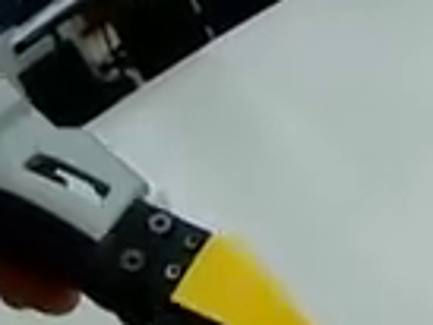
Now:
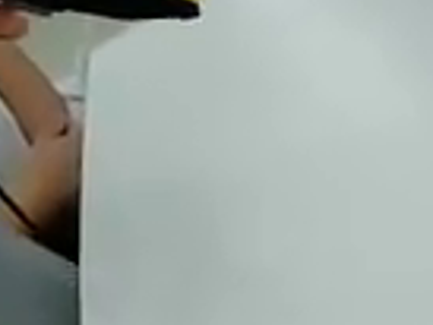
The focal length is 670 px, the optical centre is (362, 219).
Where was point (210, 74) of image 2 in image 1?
out of view
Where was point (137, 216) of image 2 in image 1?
out of view
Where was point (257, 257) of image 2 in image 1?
out of view
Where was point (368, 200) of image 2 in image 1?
out of view
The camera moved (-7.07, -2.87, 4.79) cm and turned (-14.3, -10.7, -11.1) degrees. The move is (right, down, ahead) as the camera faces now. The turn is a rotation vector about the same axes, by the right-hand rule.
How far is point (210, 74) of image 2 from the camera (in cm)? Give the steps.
Same point in image 1: out of view, so can't triangulate
Depth by eye ≈ 38.5 cm
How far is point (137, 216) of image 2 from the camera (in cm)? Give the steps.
Same point in image 1: out of view, so can't triangulate
Depth by eye ≈ 30.2 cm
